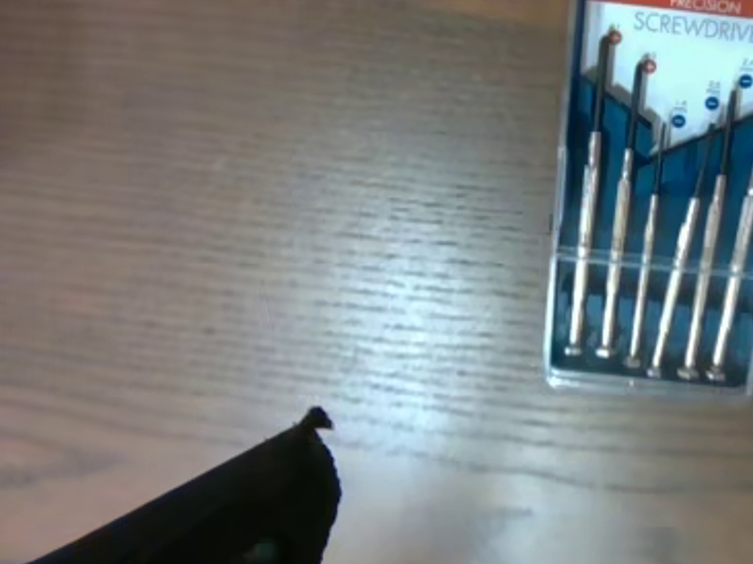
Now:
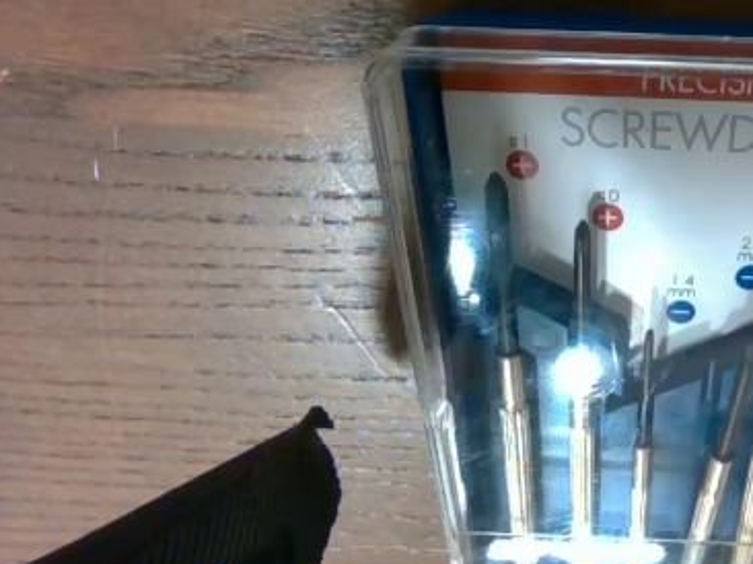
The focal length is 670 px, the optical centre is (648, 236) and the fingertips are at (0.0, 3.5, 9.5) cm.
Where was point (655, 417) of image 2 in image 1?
[662, 177]
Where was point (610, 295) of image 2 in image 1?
[646, 110]
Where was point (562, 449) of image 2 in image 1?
[614, 194]
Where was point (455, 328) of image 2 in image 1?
[575, 115]
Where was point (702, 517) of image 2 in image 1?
[686, 231]
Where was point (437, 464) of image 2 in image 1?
[556, 192]
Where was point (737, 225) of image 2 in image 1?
[707, 74]
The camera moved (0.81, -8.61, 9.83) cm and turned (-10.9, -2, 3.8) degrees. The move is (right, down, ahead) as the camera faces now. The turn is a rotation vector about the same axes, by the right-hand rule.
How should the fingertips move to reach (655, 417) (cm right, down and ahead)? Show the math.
Same point in image 1: (662, 177)
Lens distortion: small
With the camera's turn undone = (662, 177) rotated by (10.9, 2, -3.8) degrees = (678, 43)
Parallax in y = 43 - 417 = -374 px
Pixels from centre = 43 - 236 = -193 px
Depth = (focal length * move down - pixels from centre * move ahead) / parallax = (670 * (-8.61) - (-193) * 9.83) / (-374) = (-5768.7 - (-1897.19)) / (-374) = -3871.51 / (-374) = 10.4 cm
Right of the camera = (x - centre x) * depth / focal length = (655 - 648) * 10.4 / 670 = 0.1 cm
Down from the camera = (y - centre y) * depth / focal length = (417 - 236) * 10.4 / 670 = 2.8 cm
Offset = (right, down, depth) - fingertips = (0.1, 2.8, 10.4) - (0.0, 3.5, 9.5) = (0.1, -0.7, 0.9) cm
If I closed now, would that point be between the fingertips? maybe
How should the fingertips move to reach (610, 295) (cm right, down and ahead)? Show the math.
Same point in image 1: (646, 110)
Lens distortion: small
With the camera's turn undone = (646, 110) rotated by (10.9, 2, -3.8) degrees = (657, -29)
Parallax in y = -29 - 295 = -324 px
Pixels from centre = -29 - 236 = -265 px
Depth = (focal length * move down - pixels from centre * move ahead) / parallax = (670 * (-8.61) - (-265) * 9.83) / (-324) = (-5768.7 - (-2604.95)) / (-324) = -3163.75 / (-324) = 9.8 cm
Right of the camera = (x - centre x) * depth / focal length = (610 - 648) * 9.8 / 670 = -0.6 cm
Down from the camera = (y - centre y) * depth / focal length = (295 - 236) * 9.8 / 670 = 0.9 cm
Offset = (right, down, depth) - fingertips = (-0.6, 0.9, 9.8) - (0.0, 3.5, 9.5) = (-0.6, -2.6, 0.3) cm
If I closed now, would that point be between the fingertips? no
